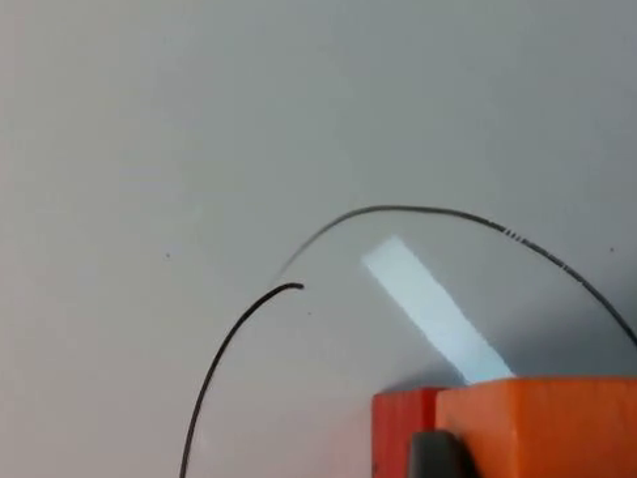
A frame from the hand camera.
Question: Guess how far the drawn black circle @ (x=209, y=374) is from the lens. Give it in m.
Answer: 0.201 m

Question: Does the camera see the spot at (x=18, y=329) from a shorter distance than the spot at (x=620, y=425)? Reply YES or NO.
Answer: NO

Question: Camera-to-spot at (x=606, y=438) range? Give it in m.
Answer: 0.097 m

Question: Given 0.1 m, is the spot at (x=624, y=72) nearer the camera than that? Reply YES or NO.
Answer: NO

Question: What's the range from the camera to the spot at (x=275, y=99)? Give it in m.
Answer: 0.222 m

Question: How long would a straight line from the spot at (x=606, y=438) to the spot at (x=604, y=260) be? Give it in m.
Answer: 0.130 m

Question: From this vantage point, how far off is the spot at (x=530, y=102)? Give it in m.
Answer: 0.229 m

